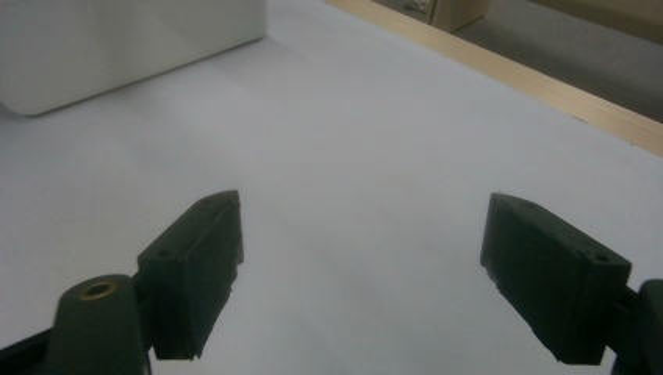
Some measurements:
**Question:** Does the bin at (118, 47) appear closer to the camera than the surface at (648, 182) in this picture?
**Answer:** no

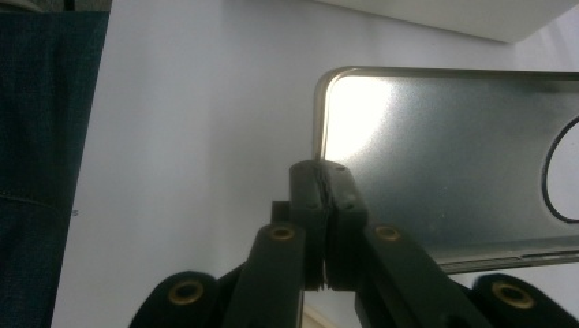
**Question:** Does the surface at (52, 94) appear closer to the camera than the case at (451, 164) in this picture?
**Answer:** no

